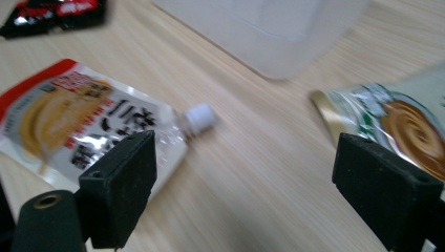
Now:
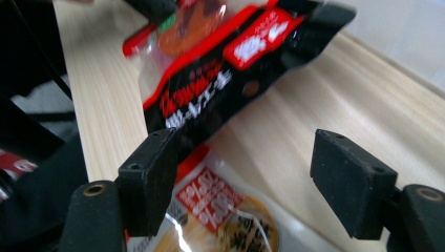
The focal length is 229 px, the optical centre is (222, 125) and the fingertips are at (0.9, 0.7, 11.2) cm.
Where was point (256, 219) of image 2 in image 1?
[100, 85]
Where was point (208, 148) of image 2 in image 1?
[75, 62]
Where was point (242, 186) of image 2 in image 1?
[98, 75]
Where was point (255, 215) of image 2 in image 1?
[100, 84]
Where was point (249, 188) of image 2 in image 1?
[102, 75]
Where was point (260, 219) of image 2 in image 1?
[102, 85]
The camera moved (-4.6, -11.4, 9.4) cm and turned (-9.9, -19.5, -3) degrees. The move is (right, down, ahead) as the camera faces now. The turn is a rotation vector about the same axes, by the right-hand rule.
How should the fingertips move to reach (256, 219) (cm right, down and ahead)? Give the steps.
In image 1: (100, 85)
Lens distortion: small
With the camera's turn undone = (100, 85) rotated by (9.9, 19.5, 3) degrees = (188, 45)
Shift in y = 45 - 219 = -174 px
Pixels from centre = 45 - 125 = -80 px
Depth = (focal length × move down - pixels from centre × move ahead) / shift = (229 × (-11.4) - (-80) × 9.4) / (-174) = (-2610.6 - (-752)) / (-174) = -1858.6 / (-174) = 10.7 cm
Right of the camera = (x - centre x) × depth / focal length = (256 - 222) × 10.7 / 229 = 1.6 cm
Down from the camera = (y - centre y) × depth / focal length = (219 - 125) × 10.7 / 229 = 4.4 cm
From the fingertips = (right, down, depth) - fingertips = (1.6, 4.4, 10.7) - (0.9, 0.7, 11.2) = (0.7, 3.7, -0.5) cm
If I closed now, would that point be between the fingertips? no
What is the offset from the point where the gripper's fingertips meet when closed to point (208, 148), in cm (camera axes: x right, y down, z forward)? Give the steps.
In image 1: (75, 62)
Lens distortion: small
With the camera's turn undone = (75, 62) rotated by (9.9, 19.5, 3) degrees = (167, 24)
Shift in y = 24 - 148 = -124 px
Pixels from centre = 24 - 125 = -101 px
Depth = (focal length × move down - pixels from centre × move ahead) / shift = (229 × (-11.4) - (-101) × 9.4) / (-124) = (-2610.6 - (-949.4)) / (-124) = -1661.2 / (-124) = 13.4 cm
Right of the camera = (x - centre x) × depth / focal length = (208 - 222) × 13.4 / 229 = -0.8 cm
Down from the camera = (y - centre y) × depth / focal length = (148 - 125) × 13.4 / 229 = 1.3 cm
From the fingertips = (right, down, depth) - fingertips = (-0.8, 1.3, 13.4) - (0.9, 0.7, 11.2) = (-1.7, 0.6, 2.2) cm
If I closed now, would that point be between the fingertips? no
